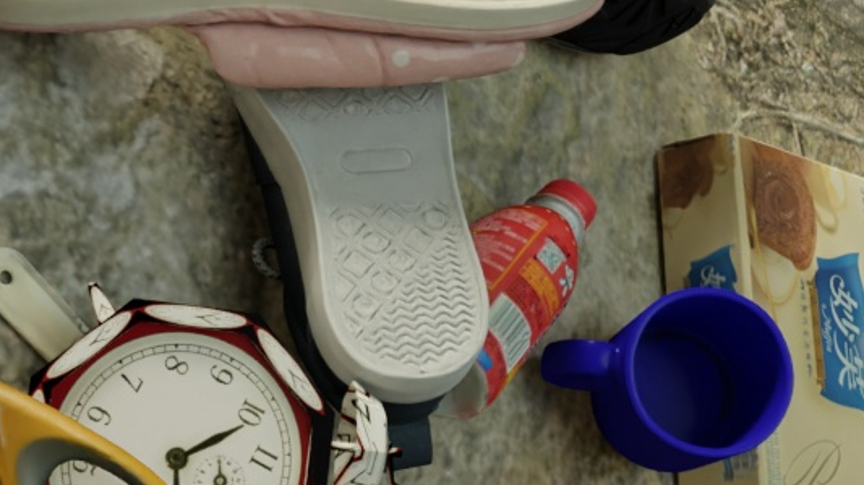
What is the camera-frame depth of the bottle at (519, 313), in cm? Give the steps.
Opposite edges: (540, 188), (478, 415)
True span across the line of sight ~ 11.0 cm
Apparent span = sqrt((540 - 478)**2 + (415 - 188)**2) = 235 px
Focal length ~ 1490 px
Distance = focal length * true span / apparent span = 1490 * 11.0 / 235 = 69.7 cm
